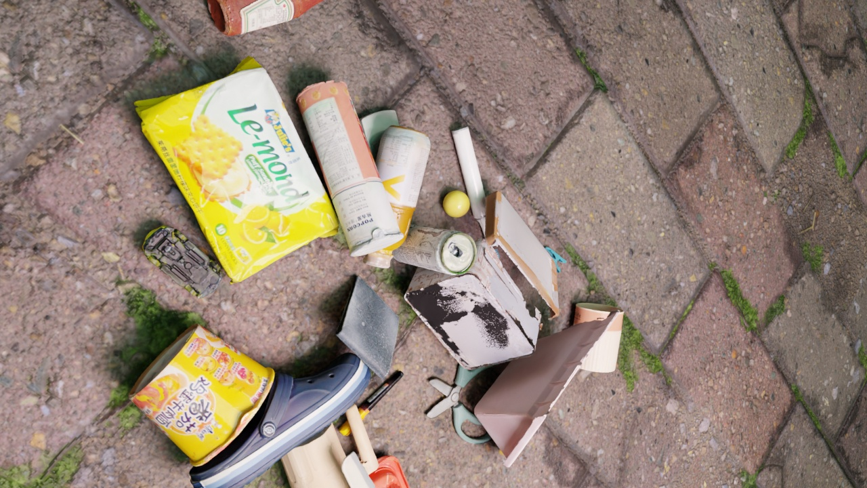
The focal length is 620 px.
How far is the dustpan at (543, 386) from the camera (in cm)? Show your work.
Endpoints: (618, 309), (504, 464)
True size ≈ 29.4 cm
Size in pixels = sqrt((618 - 504)^2 + (464 - 309)^2) = 192 px
Distance = focal length * true size / size in pixels = 620 * 29.4 / 192 = 94.9 cm
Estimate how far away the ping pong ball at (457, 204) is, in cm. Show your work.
Endpoints: (442, 204), (470, 204)
True size ≈ 4.2 cm
Size in pixels = 470 - 442 = 28 px
Distance = focal length * true size / size in pixels = 620 * 4.2 / 28 = 93.0 cm
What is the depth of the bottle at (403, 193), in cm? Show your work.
Endpoints: (408, 128), (374, 266)
True size ≈ 19.3 cm
Size in pixels = sqrt((408 - 374)^2 + (266 - 128)^2) = 142 px
Distance = focal length * true size / size in pixels = 620 * 19.3 / 142 = 84.3 cm
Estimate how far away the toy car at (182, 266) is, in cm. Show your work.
Endpoints: (147, 233), (217, 287)
True size ≈ 10.6 cm
Size in pixels = sqrt((217 - 147)^2 + (287 - 233)^2) = 88 px
Distance = focal length * true size / size in pixels = 620 * 10.6 / 88 = 74.7 cm
